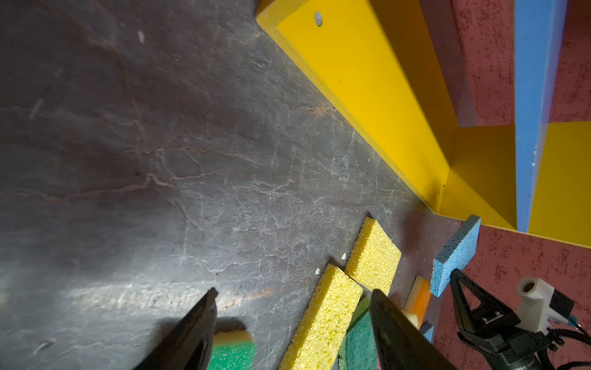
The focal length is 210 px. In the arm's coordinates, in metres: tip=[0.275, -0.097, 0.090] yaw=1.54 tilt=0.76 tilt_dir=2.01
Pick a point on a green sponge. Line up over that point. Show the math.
Green sponge: at (235, 347)
Where the gripper would land: (220, 243)
Gap right in the picture: about 0.001 m
Gap up in the picture: about -0.070 m
Picture right, in the arm's axes = (cos(yaw), sin(yaw)) = (cos(1.54), sin(1.54)) = (0.031, 1.000)
Picture up, in the arm's axes = (-sin(yaw), cos(yaw)) = (-1.000, 0.031)
Move = gap right * picture right + gap up * picture up = 0.001 * (0.031, 1.000) + (-0.070) * (-1.000, 0.031) = (0.070, -0.001) m
Target = tip + move = (0.275, -0.097) + (0.070, -0.001) = (0.345, -0.098) m
Length of the move = sqrt(0.070^2 + (-0.001)^2) = 0.070 m
Lined up already (within 0.02 m)? 0.070 >= 0.02, so no
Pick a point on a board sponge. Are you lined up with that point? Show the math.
Board sponge: at (374, 258)
Where the gripper would land: (220, 243)
Gap right in the picture: about 0.204 m
Gap up in the picture: about -0.073 m
Picture right, in the arm's axes = (cos(yaw), sin(yaw)) = (cos(1.54), sin(1.54)) = (0.031, 1.000)
Picture up, in the arm's axes = (-sin(yaw), cos(yaw)) = (-1.000, 0.031)
Move = gap right * picture right + gap up * picture up = 0.204 * (0.031, 1.000) + (-0.073) * (-1.000, 0.031) = (0.079, 0.202) m
Target = tip + move = (0.275, -0.097) + (0.079, 0.202) = (0.354, 0.105) m
Length of the move = sqrt(0.079^2 + 0.202^2) = 0.217 m
Lined up (within 0.02 m)? 0.217 >= 0.02, so no
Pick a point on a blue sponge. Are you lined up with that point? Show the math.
Blue sponge: at (454, 257)
Where the gripper would land: (220, 243)
Gap right in the picture: about 0.334 m
Gap up in the picture: about -0.090 m
Picture right, in the arm's axes = (cos(yaw), sin(yaw)) = (cos(1.54), sin(1.54)) = (0.031, 1.000)
Picture up, in the arm's axes = (-sin(yaw), cos(yaw)) = (-1.000, 0.031)
Move = gap right * picture right + gap up * picture up = 0.334 * (0.031, 1.000) + (-0.090) * (-1.000, 0.031) = (0.100, 0.331) m
Target = tip + move = (0.275, -0.097) + (0.100, 0.331) = (0.375, 0.234) m
Length of the move = sqrt(0.100^2 + 0.331^2) = 0.346 m
Lined up (within 0.02 m)? 0.346 >= 0.02, so no
